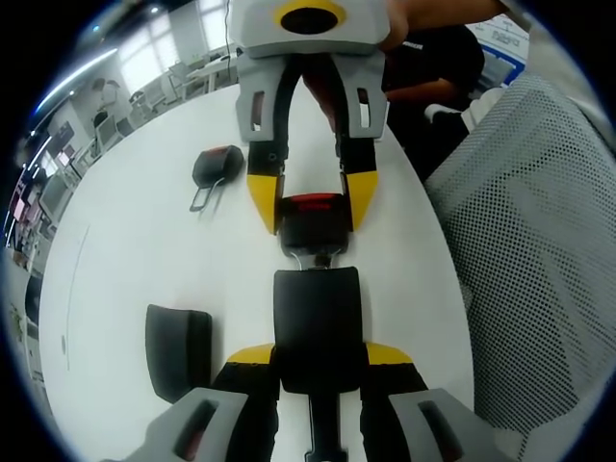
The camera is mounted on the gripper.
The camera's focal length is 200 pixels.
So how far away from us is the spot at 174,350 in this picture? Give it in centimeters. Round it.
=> 10 centimeters.
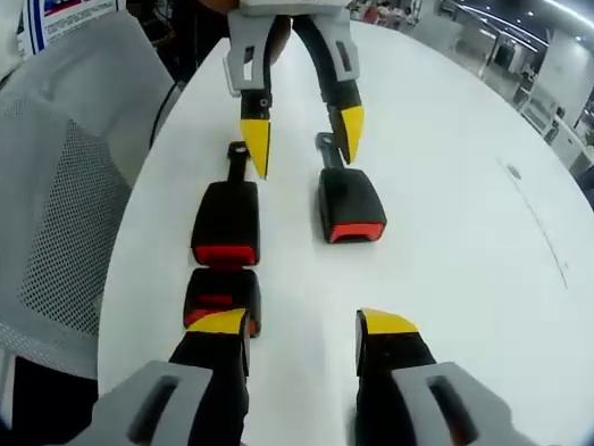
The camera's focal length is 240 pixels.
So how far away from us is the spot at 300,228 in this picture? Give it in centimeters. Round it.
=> 22 centimeters.
